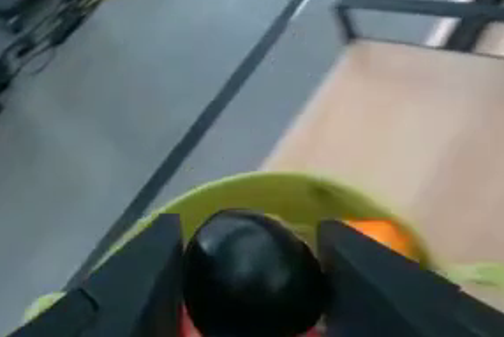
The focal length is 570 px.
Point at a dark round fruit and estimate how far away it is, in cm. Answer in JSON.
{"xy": [254, 284], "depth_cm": 9.1}
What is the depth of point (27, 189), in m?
2.177
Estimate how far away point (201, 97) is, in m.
2.061
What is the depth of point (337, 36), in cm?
193.5
